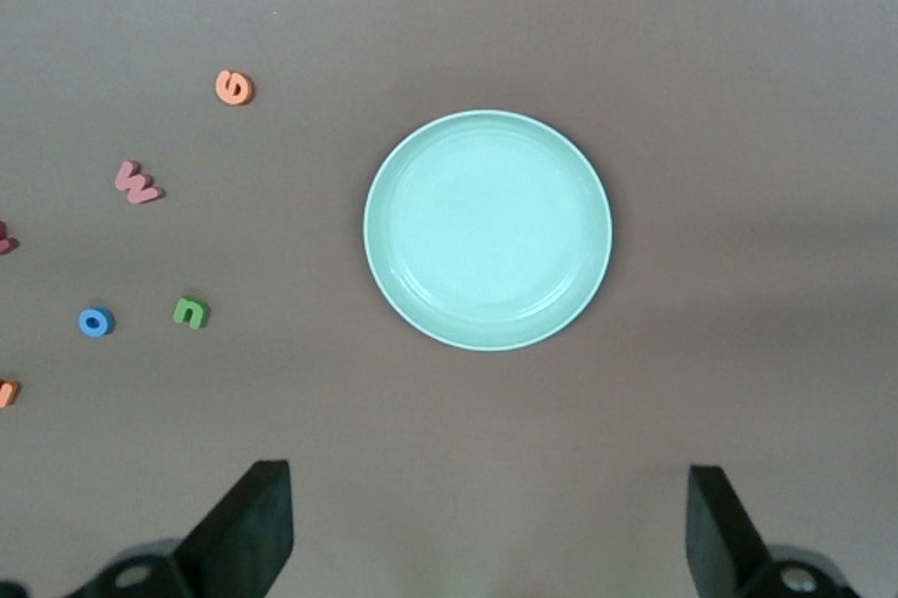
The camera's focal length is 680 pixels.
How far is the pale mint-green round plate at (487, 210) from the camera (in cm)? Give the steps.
Actual size: about 19.7 cm
Edges: (365, 230), (611, 230)
Size in pixels = 611 - 365 = 246 px
Depth = focal length * actual size / size in pixels = 680 * 19.7 / 246 = 54.5 cm
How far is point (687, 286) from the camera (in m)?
0.574
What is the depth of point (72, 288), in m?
0.576
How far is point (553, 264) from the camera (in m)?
0.567
